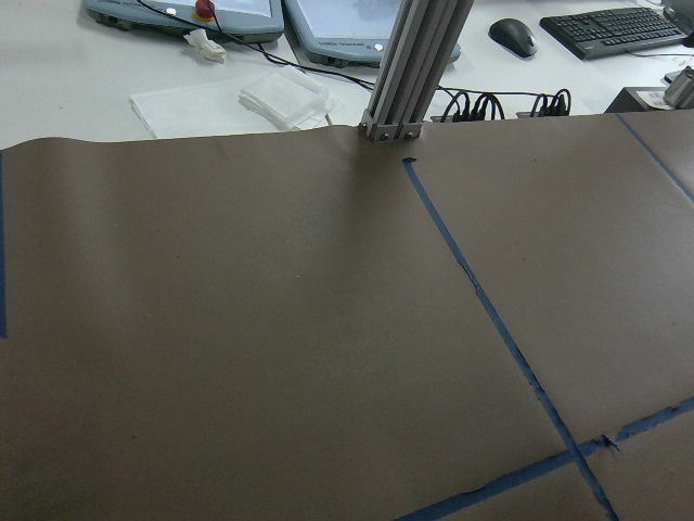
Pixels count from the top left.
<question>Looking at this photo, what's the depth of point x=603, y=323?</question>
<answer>50.9 cm</answer>
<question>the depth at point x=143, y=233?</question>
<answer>44.2 cm</answer>
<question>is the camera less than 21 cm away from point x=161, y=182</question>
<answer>No</answer>
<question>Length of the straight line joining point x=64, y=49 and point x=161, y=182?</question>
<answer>39.1 cm</answer>
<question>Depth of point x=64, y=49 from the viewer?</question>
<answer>70.9 cm</answer>
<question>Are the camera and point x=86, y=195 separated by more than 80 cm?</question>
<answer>No</answer>
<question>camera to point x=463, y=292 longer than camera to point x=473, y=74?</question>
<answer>No</answer>
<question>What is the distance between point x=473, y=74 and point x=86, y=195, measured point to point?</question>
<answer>73.0 cm</answer>
